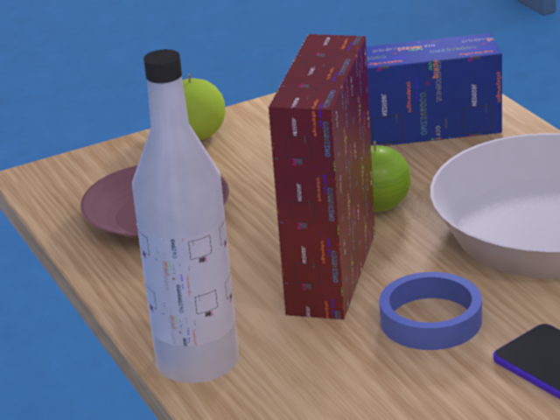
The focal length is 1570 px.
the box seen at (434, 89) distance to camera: 1.74 metres
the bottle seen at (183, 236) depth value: 1.33 metres
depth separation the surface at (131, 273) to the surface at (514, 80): 2.08 metres
